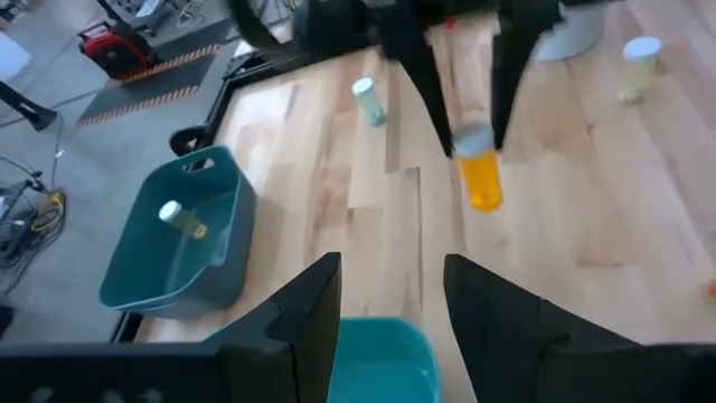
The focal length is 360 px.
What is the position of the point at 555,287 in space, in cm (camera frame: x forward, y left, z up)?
(29.7, -16.0, -6.8)

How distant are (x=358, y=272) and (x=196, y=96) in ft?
8.555

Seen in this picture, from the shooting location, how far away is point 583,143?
0.358 meters

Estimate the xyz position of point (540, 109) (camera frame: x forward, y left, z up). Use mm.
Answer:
(400, -200, 106)

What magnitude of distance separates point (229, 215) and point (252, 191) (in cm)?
4.9

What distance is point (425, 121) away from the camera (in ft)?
1.495

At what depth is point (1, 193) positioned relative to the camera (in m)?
2.597

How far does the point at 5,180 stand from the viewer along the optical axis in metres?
2.754

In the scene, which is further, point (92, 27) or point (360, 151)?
point (92, 27)

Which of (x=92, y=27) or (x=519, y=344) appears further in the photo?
(x=92, y=27)

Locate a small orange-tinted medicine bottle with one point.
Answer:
(482, 177)

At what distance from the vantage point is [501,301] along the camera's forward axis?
73 mm

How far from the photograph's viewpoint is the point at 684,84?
0.352 m

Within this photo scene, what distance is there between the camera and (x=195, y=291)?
358 millimetres

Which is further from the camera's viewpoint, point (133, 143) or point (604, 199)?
point (133, 143)

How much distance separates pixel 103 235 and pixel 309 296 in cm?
249.4

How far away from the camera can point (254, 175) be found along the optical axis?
525 mm

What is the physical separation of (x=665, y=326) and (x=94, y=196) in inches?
112.99
